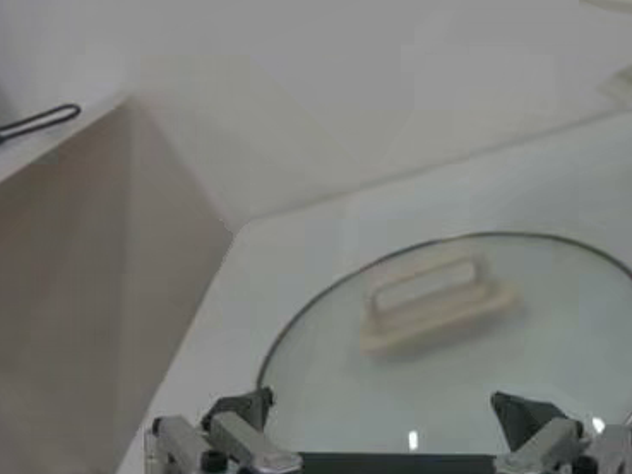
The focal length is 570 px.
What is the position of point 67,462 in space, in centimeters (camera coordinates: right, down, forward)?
(-42.3, 38.7, 97.8)

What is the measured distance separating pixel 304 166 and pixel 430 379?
0.393 metres

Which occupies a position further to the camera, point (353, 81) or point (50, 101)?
point (50, 101)

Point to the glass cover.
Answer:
[566,339]

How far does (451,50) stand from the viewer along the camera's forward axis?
623 millimetres

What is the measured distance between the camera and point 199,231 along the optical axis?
29.91 inches

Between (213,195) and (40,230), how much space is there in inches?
9.58

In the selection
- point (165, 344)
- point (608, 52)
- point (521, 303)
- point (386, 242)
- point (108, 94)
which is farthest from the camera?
point (165, 344)

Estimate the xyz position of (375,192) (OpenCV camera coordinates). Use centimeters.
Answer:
(7.3, -5.3, 67.8)

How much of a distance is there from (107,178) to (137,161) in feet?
0.160

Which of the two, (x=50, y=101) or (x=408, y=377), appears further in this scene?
(x=50, y=101)

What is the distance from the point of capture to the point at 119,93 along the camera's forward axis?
688 mm

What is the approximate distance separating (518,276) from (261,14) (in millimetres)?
404

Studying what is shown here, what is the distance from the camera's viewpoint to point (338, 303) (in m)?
0.479

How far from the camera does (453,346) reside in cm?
38.3

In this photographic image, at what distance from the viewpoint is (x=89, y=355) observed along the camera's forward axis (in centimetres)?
86.7

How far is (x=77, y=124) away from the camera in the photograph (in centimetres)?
56.2

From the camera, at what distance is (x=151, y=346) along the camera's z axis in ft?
2.792
